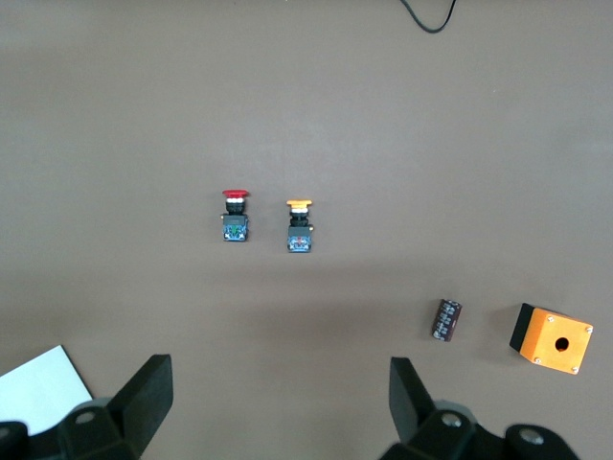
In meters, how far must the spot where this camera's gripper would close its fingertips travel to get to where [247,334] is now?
0.47

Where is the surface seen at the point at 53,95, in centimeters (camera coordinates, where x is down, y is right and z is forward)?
(-21.5, -40.5, 58.1)

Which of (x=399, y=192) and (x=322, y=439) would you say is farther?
(x=322, y=439)

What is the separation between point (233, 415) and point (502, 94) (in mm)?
681

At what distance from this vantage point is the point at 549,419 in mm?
619

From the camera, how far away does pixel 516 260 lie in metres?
0.60

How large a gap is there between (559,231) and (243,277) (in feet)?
1.69

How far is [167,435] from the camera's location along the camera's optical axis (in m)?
0.63

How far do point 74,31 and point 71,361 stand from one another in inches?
21.05

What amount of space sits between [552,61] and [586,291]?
37.1 centimetres

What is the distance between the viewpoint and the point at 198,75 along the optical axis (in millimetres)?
576

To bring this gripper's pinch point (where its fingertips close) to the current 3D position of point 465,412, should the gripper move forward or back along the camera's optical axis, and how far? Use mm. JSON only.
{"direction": "back", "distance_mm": 58}

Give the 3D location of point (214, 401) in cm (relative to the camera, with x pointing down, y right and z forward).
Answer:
(28.6, -16.0, 62.3)

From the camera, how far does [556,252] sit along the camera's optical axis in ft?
1.95

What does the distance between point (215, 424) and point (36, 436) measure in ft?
1.95

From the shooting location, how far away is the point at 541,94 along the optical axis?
573 millimetres

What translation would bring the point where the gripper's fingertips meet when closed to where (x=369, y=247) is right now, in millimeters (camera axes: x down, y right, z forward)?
(-34, 108, 433)

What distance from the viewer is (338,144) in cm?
58.3

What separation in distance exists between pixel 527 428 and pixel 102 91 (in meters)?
0.67

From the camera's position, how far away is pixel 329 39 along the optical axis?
1.866ft

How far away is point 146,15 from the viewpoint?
569mm

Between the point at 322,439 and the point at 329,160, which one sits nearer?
the point at 329,160

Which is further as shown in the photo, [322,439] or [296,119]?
[322,439]

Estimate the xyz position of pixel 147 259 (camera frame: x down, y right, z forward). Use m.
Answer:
(0.045, -0.264, 0.603)

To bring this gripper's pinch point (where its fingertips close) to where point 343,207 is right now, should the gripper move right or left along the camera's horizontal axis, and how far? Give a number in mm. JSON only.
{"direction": "right", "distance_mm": 66}
